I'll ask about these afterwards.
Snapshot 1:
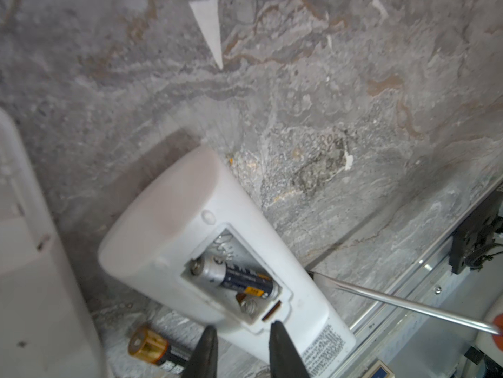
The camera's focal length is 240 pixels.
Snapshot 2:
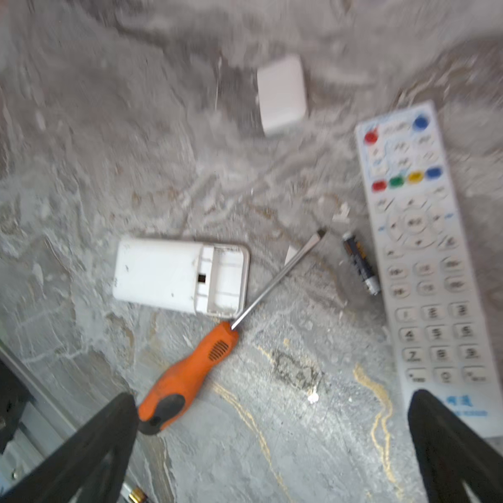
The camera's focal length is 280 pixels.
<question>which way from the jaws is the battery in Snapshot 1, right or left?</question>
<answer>left</answer>
